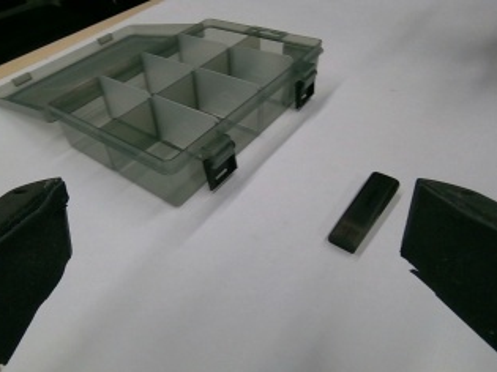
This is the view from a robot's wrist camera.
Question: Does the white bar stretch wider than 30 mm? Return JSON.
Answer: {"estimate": null}

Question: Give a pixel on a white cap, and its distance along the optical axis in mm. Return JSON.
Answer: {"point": null, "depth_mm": null}

